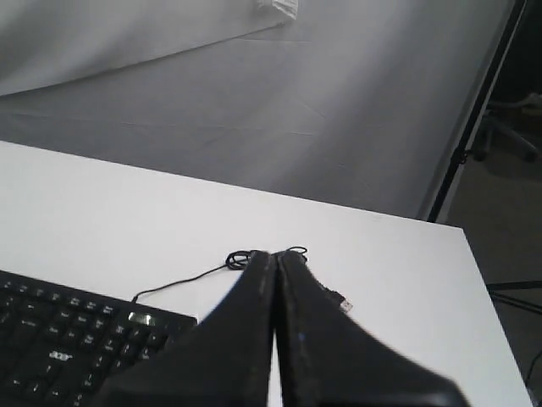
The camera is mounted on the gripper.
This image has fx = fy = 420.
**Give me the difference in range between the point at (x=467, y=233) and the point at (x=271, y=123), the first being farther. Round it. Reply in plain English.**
The point at (x=467, y=233) sits 62 centimeters further back.

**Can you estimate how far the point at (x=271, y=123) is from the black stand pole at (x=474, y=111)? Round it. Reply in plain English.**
Just about 51 centimeters.

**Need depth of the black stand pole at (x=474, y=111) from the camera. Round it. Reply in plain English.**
I'd estimate 103 centimeters.

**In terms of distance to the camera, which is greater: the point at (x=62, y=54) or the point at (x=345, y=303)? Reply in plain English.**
I think the point at (x=62, y=54).

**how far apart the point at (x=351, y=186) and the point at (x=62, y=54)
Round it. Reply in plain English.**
They're about 87 centimeters apart.

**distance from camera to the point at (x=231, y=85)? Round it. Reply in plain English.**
The point at (x=231, y=85) sits about 112 centimeters away.

